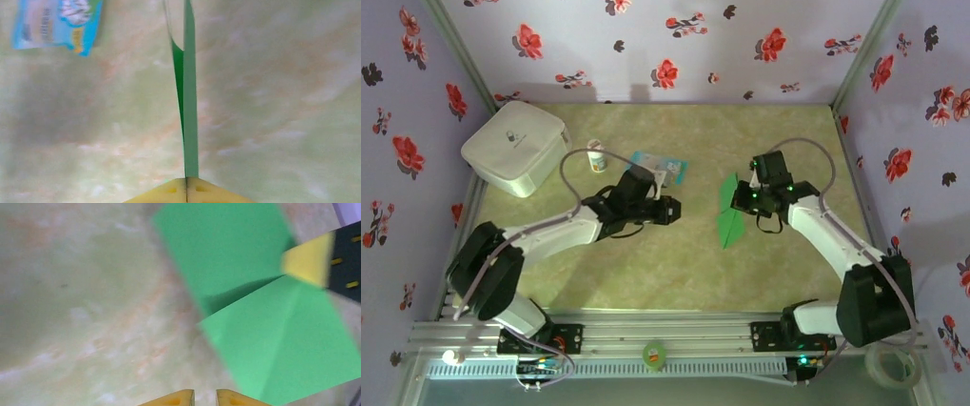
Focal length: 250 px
Operator: How far is the sheet seen at [227, 240] from the end of the gripper fingers in cm?
Robot: 13.5 cm in a straight line.
